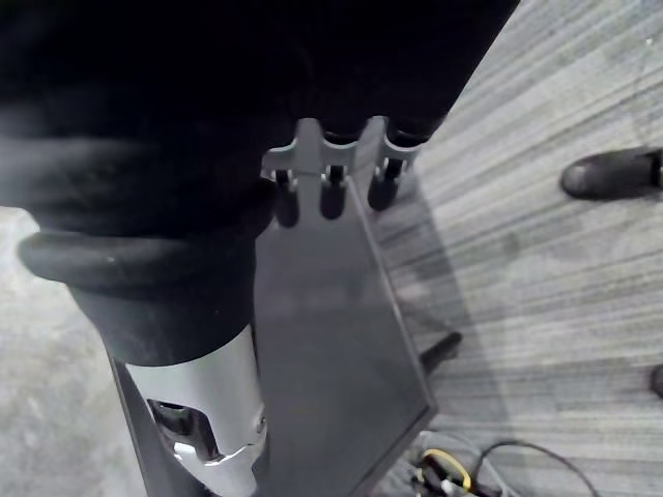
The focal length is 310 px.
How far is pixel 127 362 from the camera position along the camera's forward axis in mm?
66

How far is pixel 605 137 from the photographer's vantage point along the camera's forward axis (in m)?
0.440

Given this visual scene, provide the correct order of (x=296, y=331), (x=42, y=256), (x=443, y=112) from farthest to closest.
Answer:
(x=296, y=331) → (x=443, y=112) → (x=42, y=256)

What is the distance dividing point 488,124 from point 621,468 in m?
0.613

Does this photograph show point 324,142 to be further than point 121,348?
Yes

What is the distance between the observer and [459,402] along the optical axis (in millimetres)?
668

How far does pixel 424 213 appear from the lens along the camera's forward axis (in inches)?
25.58

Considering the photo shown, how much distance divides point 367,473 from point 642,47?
0.643 metres

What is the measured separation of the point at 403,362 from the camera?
440 mm

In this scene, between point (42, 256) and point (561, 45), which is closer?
point (42, 256)

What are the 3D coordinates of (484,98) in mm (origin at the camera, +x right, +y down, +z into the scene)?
(278, -277, 537)

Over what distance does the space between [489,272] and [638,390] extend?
0.273 metres

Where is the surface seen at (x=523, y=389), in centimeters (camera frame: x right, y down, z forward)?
(37.2, 24.3, 57.6)

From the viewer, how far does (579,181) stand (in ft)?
1.524

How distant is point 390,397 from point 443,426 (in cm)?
40.5

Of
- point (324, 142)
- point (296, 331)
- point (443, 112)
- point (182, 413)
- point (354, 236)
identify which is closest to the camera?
point (182, 413)

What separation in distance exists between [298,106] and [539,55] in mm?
598

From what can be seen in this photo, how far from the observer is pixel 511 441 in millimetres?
608

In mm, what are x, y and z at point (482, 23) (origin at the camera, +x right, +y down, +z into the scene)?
(33, -49, 64)

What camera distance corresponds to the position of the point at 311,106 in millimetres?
75

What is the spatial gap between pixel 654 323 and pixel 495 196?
0.291 meters

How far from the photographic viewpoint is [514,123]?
51.3 cm
